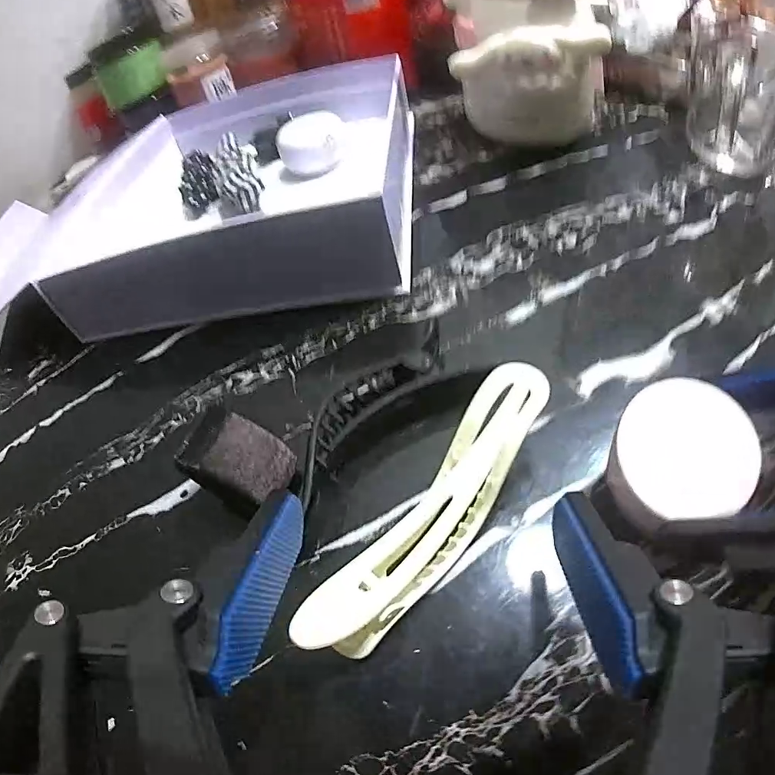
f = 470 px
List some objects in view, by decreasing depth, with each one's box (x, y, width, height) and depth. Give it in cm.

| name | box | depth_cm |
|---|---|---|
| white round container | [276, 111, 69, 66] | 29.0 |
| white ceramic pot | [450, 21, 161, 126] | 24.5 |
| dark brown sponge block | [176, 406, 122, 107] | 14.7 |
| white round container | [607, 378, 155, 154] | 12.6 |

